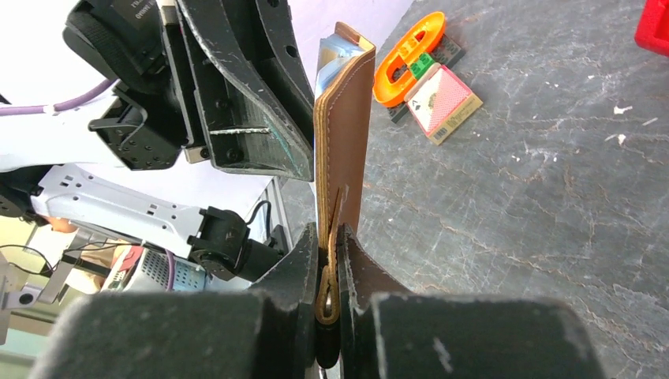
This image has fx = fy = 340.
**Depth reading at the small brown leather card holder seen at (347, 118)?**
0.120 meters

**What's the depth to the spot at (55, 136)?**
0.319 meters

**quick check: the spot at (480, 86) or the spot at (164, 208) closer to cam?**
The spot at (480, 86)

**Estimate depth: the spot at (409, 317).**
0.033 meters

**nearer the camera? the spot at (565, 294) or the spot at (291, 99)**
The spot at (291, 99)

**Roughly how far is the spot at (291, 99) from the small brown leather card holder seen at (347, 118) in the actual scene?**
0.070 meters

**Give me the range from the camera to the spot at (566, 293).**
0.217 meters

